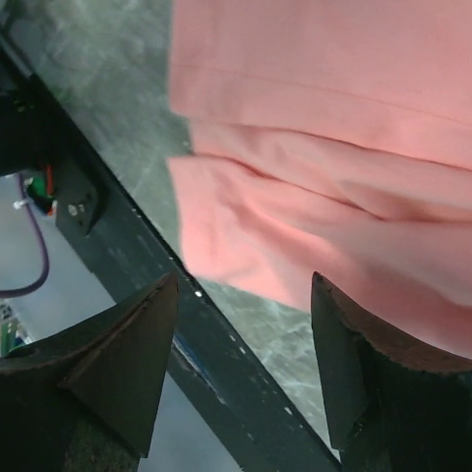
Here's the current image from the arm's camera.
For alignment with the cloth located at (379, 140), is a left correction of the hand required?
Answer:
No.
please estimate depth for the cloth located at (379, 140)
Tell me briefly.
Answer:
Around 15.7 cm.
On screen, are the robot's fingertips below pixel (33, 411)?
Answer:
No.
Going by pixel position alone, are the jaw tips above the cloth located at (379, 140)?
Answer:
No.
